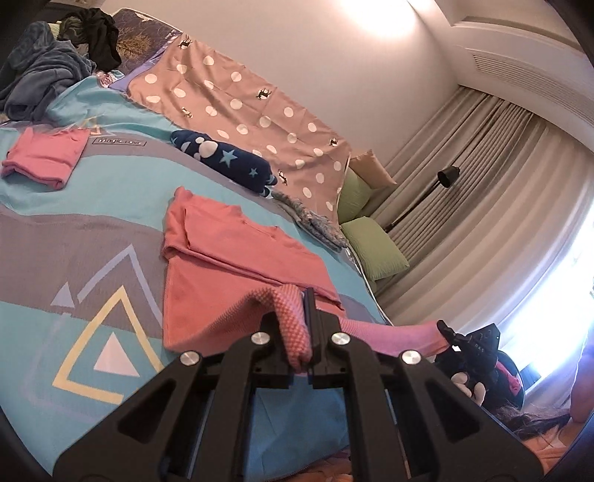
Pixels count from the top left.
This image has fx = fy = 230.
Question: Say how far the point at (206, 132) is from the polka-dot sheet near (238, 92).
Options: 88.1 centimetres | 42.9 centimetres
Answer: 42.9 centimetres

Question: Can you tell me which is farther away, the point at (142, 79) or the curtains near (483, 207)?
Options: the point at (142, 79) | the curtains near (483, 207)
Answer: the curtains near (483, 207)

Question: Determine whether the point at (210, 283) or the point at (206, 132) is closer to the camera.
Options: the point at (206, 132) | the point at (210, 283)
Answer: the point at (210, 283)

Question: What's the depth of the polka-dot sheet near (238, 92) in this frame?
Options: 107.2 centimetres | 299.7 centimetres | 64.1 centimetres | 179.3 centimetres
Answer: 107.2 centimetres

Question: The point at (114, 239) vs the point at (407, 214): is the first one nearer the camera?
Options: Yes | No
Answer: Yes

